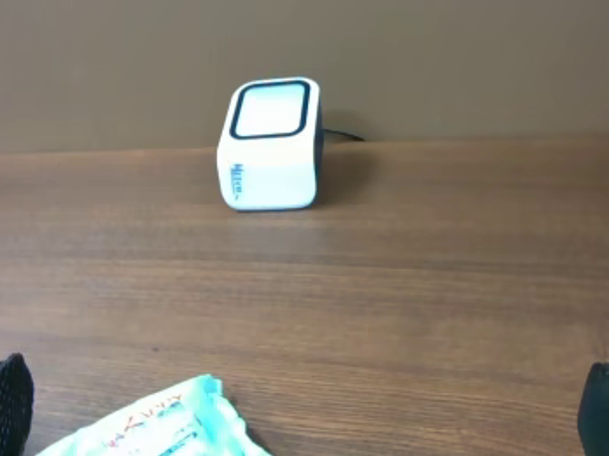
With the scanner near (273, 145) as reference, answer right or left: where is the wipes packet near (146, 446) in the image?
Left.
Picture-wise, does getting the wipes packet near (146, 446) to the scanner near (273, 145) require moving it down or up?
Up.
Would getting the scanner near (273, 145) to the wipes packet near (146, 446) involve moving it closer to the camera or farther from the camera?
Closer.
